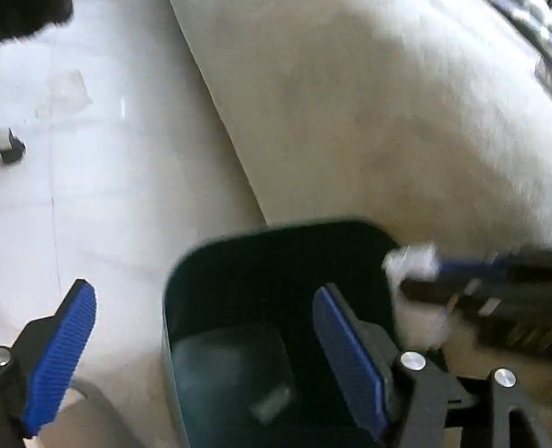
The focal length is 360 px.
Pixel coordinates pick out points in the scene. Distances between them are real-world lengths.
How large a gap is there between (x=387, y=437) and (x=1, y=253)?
0.583 metres

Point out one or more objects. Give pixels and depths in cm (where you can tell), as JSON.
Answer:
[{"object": "dark teal trash bin", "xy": [205, 273]}, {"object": "pale scrap", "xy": [269, 404], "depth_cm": 46.2}, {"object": "wheeled clothes rack", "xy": [11, 151], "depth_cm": 49.4}]

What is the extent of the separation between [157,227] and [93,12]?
751 millimetres

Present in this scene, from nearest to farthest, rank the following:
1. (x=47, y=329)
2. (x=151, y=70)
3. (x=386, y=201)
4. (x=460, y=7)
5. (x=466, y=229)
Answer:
1. (x=47, y=329)
2. (x=466, y=229)
3. (x=386, y=201)
4. (x=460, y=7)
5. (x=151, y=70)

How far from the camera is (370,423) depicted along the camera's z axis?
0.237 ft

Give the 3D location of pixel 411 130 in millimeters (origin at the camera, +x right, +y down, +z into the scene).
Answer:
(117, -75, 280)

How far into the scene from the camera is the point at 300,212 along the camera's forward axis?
0.424 m

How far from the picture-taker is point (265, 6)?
17.00 inches

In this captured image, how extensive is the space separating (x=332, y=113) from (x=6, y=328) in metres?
0.522

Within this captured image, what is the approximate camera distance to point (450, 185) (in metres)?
0.254

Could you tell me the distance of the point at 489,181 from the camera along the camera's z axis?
0.232 m

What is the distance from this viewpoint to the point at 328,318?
0.349 ft

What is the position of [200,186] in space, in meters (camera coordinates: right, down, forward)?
(-0.135, -0.067, 0.628)

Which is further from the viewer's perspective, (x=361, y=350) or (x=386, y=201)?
(x=386, y=201)

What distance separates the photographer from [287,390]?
1.564 ft

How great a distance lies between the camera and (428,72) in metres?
0.272

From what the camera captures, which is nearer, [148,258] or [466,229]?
[466,229]

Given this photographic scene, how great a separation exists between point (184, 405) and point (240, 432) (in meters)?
0.085
